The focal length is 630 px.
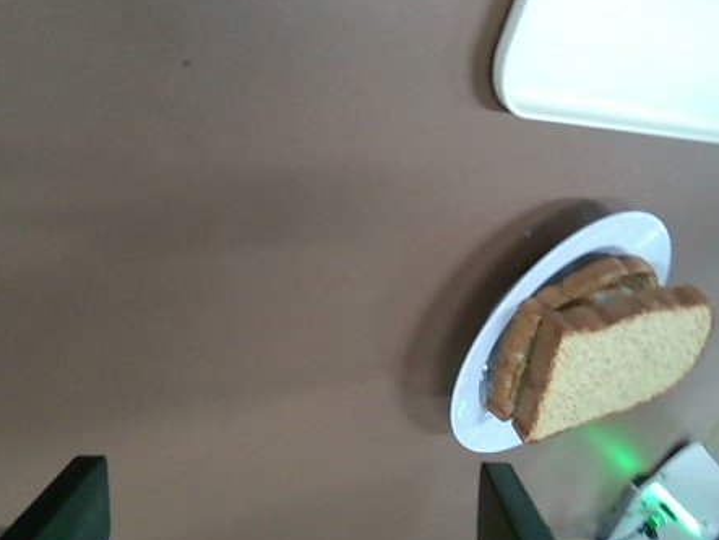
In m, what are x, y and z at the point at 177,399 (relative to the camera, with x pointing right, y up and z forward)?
(-0.097, -0.069, 0.334)

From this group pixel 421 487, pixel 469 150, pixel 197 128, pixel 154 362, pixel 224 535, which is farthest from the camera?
pixel 421 487

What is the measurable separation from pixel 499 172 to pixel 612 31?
0.335 feet

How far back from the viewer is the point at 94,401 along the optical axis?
11.99 inches

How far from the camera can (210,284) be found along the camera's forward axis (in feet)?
1.00

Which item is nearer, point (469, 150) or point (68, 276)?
point (68, 276)

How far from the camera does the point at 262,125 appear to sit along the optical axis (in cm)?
27.5

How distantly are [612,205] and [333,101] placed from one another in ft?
0.91

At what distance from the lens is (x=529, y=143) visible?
38.3 cm

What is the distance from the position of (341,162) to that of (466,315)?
18.2 cm

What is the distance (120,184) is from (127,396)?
0.12m

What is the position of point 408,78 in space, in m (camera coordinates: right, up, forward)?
(0.024, 0.093, 0.306)

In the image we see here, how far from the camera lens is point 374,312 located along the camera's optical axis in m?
0.39

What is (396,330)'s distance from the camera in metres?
0.41

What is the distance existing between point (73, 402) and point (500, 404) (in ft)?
0.98

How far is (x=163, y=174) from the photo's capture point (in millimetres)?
261

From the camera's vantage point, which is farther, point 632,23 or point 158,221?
point 632,23

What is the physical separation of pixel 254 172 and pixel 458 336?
228mm

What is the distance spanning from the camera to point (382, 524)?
551 millimetres

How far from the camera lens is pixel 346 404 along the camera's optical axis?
42.4 cm

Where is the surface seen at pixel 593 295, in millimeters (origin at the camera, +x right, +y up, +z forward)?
(160, -18, 439)

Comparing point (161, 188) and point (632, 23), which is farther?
point (632, 23)

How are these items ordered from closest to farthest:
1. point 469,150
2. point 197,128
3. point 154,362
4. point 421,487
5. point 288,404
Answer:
point 197,128
point 154,362
point 469,150
point 288,404
point 421,487
